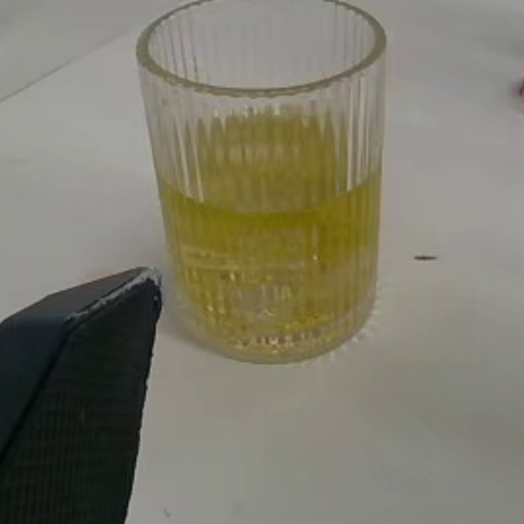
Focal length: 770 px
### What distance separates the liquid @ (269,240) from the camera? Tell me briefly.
Approximately 218 mm.

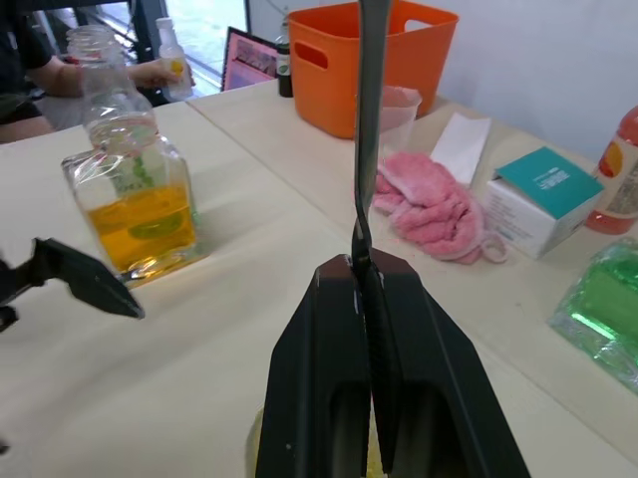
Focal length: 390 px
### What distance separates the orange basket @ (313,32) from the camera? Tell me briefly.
Approximately 522 mm.

